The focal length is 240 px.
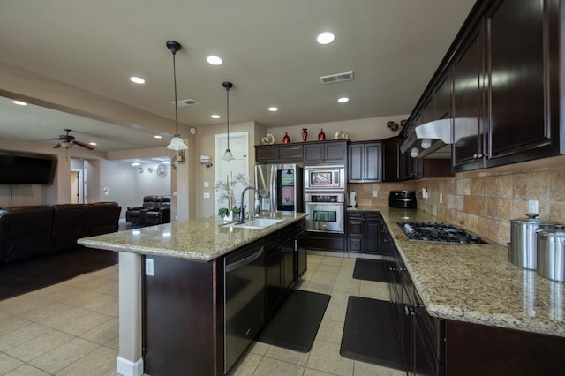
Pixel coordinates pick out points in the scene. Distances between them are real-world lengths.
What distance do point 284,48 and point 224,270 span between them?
219 centimetres

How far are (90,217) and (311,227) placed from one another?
193 inches

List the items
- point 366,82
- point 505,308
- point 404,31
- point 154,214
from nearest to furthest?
point 505,308
point 404,31
point 366,82
point 154,214

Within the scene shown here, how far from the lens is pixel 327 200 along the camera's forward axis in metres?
4.68

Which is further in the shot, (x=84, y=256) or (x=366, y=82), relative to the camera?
(x=84, y=256)

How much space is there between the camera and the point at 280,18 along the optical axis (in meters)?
2.01

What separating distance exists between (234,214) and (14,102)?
4.49 meters

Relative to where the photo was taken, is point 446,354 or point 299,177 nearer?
point 446,354

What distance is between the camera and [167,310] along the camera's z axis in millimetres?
1651

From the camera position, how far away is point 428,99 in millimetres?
2354

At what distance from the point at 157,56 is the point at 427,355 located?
3.25 m

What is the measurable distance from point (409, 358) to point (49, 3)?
3.56m

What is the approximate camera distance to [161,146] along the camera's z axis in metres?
8.42

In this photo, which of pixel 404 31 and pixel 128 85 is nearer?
pixel 404 31

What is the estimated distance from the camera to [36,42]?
228 cm

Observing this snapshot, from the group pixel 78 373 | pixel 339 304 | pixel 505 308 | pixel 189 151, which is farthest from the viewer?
pixel 189 151

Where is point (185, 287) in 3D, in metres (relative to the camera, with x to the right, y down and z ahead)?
(-0.65, 0.66, 1.59)

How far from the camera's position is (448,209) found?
2.72 m

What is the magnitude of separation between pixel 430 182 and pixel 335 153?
1.71 meters

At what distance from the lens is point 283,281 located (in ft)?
8.86

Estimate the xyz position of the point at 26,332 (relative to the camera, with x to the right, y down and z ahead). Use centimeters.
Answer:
(-239, 135, 221)

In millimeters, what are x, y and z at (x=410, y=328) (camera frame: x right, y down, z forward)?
(730, 801, 1349)

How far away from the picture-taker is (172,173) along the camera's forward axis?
333 inches
